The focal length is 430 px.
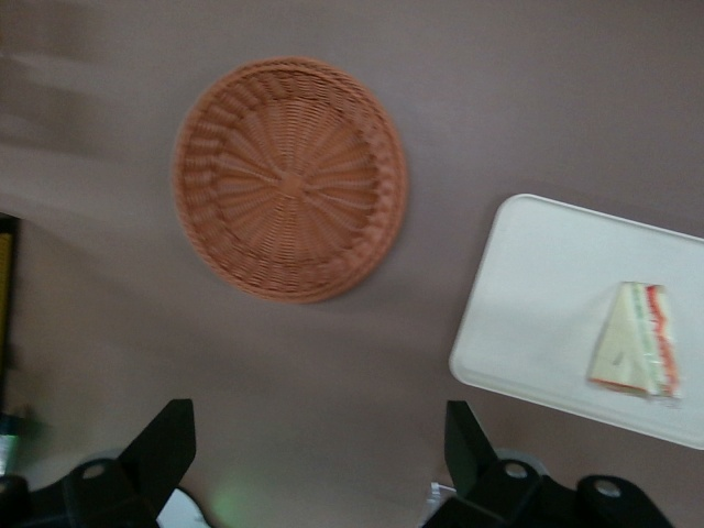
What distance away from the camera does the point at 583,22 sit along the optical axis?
0.494 m

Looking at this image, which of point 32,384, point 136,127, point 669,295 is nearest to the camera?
point 669,295

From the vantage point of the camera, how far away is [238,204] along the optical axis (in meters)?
0.572

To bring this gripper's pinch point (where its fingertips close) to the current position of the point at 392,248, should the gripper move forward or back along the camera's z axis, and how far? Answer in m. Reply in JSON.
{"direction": "forward", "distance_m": 0.405}

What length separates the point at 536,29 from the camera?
1.644 ft

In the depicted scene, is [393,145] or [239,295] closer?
[393,145]

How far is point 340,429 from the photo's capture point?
0.629 meters

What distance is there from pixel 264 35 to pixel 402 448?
594 millimetres

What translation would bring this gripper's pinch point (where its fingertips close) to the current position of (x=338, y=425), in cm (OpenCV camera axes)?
(-1.3, 17.7, 46.5)

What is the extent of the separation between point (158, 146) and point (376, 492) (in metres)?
0.591

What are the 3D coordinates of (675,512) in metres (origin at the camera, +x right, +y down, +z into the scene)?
(0.444, 0.336, 0.591)

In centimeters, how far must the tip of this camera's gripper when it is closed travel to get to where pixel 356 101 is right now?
40.8

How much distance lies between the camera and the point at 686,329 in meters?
0.542

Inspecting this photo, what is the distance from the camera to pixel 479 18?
0.506 m

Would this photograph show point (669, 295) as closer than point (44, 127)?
Yes

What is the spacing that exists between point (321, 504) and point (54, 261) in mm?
548

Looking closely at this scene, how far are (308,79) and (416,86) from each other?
0.439ft

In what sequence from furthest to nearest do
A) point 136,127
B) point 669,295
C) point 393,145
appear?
point 136,127 → point 669,295 → point 393,145

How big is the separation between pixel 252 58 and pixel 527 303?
47.7 centimetres

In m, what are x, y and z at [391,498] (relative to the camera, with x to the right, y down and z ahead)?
(0.054, 0.346, 0.641)

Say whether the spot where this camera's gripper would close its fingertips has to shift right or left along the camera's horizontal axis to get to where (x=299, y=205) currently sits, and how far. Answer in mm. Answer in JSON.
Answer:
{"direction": "left", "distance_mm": 61}

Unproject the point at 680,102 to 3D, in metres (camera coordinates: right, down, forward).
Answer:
(0.381, -0.196, 0.498)

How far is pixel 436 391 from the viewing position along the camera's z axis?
0.601 m

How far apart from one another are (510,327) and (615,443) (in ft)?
0.729

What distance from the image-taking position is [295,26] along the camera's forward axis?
0.532 meters

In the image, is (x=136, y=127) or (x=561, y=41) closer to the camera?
(x=561, y=41)

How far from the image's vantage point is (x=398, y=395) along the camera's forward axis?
60.8 cm
